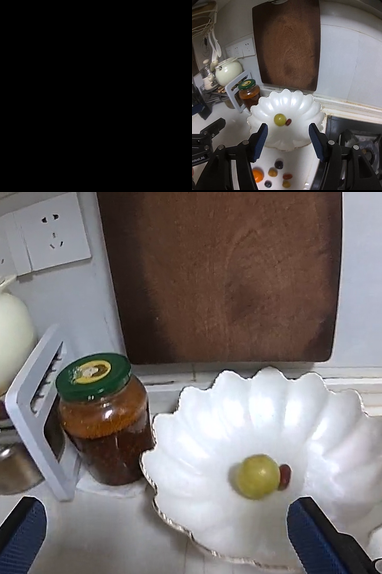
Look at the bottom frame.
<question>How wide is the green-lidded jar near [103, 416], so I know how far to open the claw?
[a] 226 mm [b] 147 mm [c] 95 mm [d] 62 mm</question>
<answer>[c] 95 mm</answer>
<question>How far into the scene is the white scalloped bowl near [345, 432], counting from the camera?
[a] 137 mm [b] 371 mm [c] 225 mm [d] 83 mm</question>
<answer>[b] 371 mm</answer>
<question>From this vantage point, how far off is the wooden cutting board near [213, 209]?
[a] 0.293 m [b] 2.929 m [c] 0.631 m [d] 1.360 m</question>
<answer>[a] 0.293 m</answer>
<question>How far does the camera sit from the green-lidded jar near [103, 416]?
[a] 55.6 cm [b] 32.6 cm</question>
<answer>[b] 32.6 cm</answer>
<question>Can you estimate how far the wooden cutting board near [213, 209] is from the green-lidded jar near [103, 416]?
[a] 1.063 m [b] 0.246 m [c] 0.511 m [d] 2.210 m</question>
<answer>[b] 0.246 m</answer>
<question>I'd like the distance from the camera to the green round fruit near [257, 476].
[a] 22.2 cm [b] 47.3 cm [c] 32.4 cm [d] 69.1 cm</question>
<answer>[c] 32.4 cm</answer>
